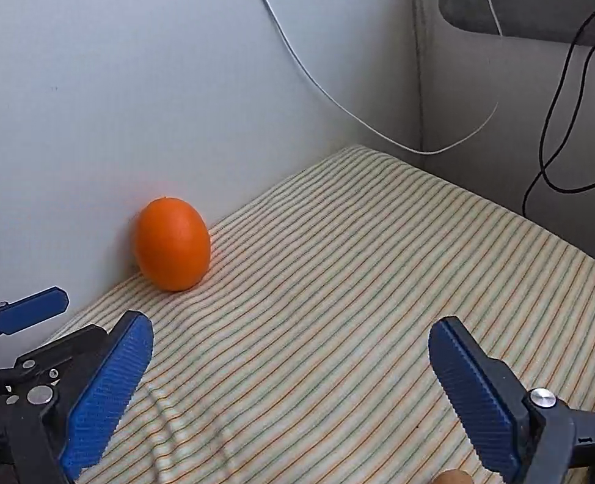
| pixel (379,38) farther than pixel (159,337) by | 11.5 cm |
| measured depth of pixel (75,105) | 22.9 cm |
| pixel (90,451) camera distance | 6.3 cm |
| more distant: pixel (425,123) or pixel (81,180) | Pixel (425,123) |
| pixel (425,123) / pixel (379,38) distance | 15.6 cm |
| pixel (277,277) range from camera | 29.7 cm |
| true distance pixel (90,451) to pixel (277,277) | 23.6 cm |
